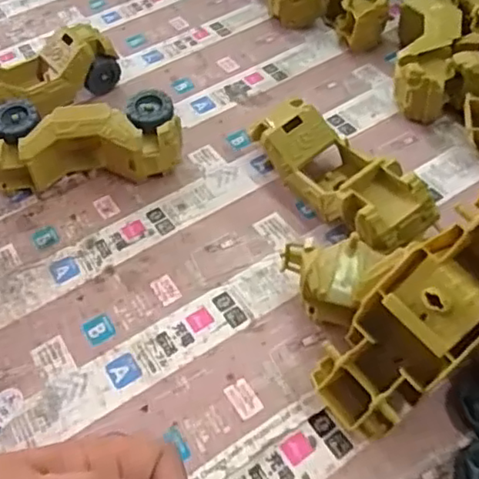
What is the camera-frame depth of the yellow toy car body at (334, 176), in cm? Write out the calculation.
Edge pixels: (257, 123), (425, 234)
Physical size across the view ≈ 15.1 cm
Size in the image = √((425 - 257)² + (234 - 123)²) = 201 px
Focal length ≈ 620 px
Distance = focal length × physical size / size in the image = 620 × 15.1 / 201 = 46.6 cm
